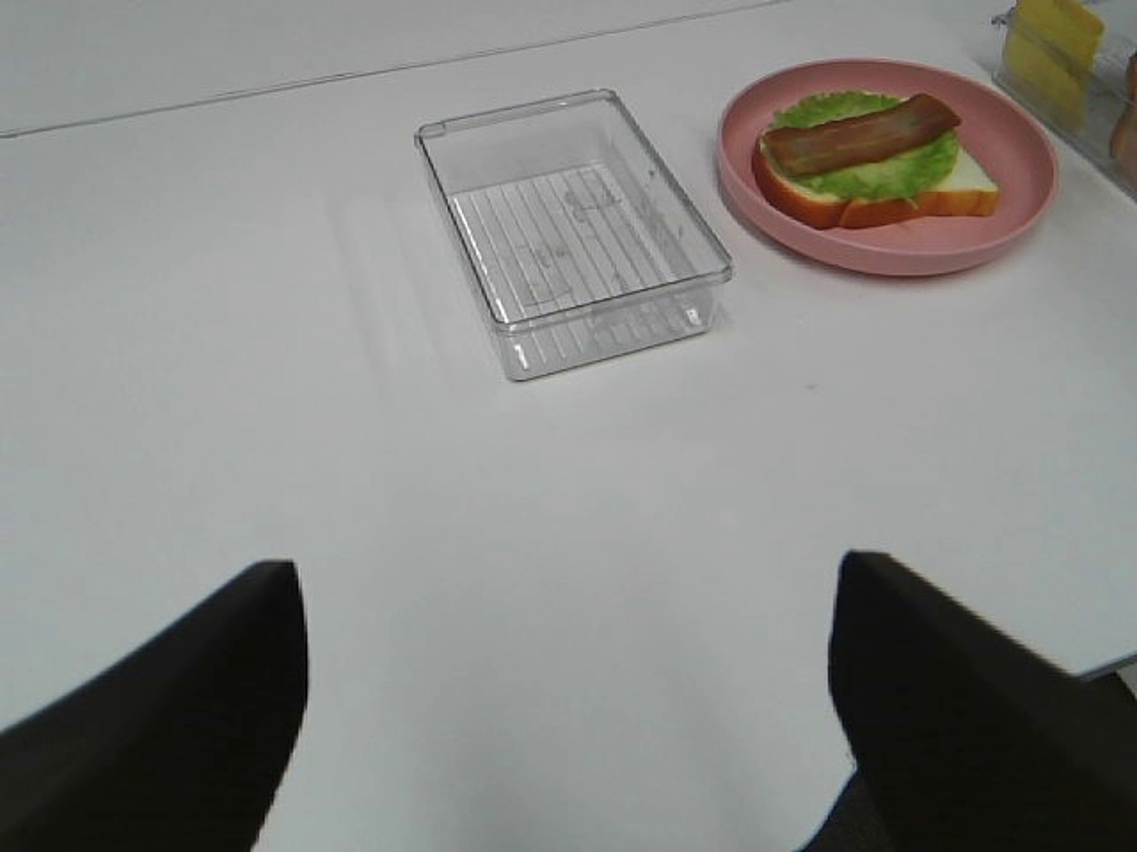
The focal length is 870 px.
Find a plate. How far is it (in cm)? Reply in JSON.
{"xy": [1001, 134], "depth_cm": 58.6}
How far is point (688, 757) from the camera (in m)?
0.346
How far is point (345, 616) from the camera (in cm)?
38.7
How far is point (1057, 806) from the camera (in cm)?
7.1
